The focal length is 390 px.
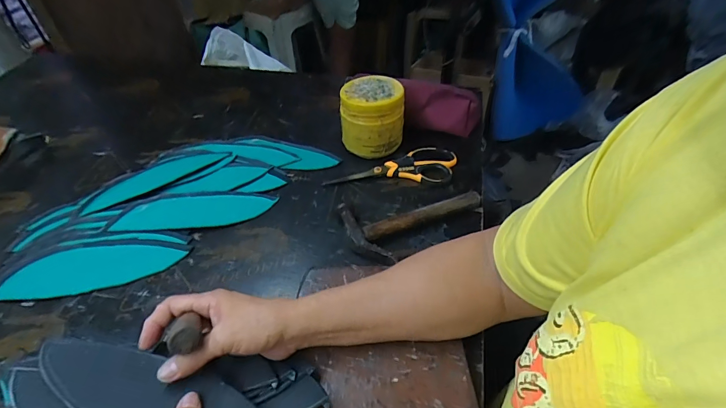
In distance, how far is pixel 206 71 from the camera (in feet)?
2.713

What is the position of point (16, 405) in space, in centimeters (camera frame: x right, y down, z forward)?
(-26.5, 15.4, 30.3)

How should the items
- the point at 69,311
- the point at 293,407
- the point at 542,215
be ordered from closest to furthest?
the point at 542,215
the point at 293,407
the point at 69,311

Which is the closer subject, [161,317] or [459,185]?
[161,317]

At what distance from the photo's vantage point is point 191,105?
73.8 cm

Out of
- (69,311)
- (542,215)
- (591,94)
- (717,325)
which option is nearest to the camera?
(717,325)

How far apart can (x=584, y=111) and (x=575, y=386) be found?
1555mm

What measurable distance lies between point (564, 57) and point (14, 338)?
182.5 centimetres

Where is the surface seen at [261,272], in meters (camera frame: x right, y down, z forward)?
(-0.124, 0.084, 0.483)

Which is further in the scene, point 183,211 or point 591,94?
point 591,94

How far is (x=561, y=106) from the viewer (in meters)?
1.619

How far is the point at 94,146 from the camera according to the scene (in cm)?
66.7

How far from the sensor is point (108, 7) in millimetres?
1371

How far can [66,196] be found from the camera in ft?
1.939

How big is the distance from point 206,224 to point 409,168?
29.4cm

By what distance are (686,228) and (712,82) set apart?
0.231 ft

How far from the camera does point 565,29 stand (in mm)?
1547

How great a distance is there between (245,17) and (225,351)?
168.1 centimetres

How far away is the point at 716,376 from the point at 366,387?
267 mm

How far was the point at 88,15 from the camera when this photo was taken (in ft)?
4.233

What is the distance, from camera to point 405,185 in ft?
1.862

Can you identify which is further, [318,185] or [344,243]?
[318,185]

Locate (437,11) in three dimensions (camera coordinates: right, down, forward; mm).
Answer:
(322, -825, 1676)
